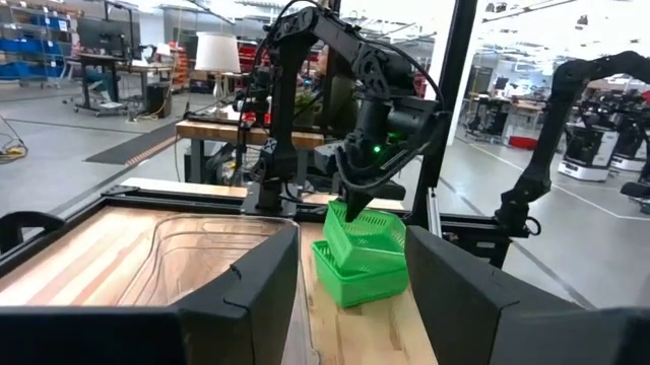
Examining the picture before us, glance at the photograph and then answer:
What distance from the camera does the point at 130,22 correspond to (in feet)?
15.658

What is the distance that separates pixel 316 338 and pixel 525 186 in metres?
0.612

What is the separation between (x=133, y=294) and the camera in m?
0.494

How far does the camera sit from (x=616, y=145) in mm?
4870

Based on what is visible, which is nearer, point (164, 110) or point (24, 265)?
point (24, 265)

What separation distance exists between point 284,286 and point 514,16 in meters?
6.330

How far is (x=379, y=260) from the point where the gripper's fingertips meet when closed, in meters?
0.415

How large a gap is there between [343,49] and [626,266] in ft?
10.785

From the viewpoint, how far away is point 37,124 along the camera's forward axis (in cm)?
433.0

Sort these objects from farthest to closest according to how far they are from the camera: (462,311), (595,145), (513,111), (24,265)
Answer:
(513,111) → (595,145) → (24,265) → (462,311)

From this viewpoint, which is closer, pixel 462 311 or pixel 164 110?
pixel 462 311

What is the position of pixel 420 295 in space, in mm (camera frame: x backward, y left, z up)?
(-93, -27, -31)

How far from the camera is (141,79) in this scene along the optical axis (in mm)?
4969

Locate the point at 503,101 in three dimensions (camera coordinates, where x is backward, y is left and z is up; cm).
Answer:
(-549.6, -296.2, 140.5)

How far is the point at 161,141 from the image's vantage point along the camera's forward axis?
4.243 m

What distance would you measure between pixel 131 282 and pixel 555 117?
0.855m

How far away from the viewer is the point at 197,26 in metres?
4.813

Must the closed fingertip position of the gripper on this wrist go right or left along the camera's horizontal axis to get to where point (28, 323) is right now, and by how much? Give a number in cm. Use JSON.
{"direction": "left", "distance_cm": 4.2}

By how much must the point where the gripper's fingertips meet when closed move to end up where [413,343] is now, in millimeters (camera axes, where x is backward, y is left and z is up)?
(-351, -112, -204)

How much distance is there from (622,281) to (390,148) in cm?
291.7

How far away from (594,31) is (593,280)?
4.144 m

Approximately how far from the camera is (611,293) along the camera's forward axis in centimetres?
224.0

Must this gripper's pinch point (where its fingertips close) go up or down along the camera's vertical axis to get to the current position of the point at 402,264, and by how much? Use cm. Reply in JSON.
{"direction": "down", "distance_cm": 10.7}

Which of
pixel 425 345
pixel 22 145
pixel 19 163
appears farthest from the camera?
pixel 22 145

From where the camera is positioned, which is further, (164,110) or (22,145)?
(164,110)

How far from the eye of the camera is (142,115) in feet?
16.781

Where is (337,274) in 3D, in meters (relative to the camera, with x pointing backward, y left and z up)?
(-0.505, -0.016, -0.137)
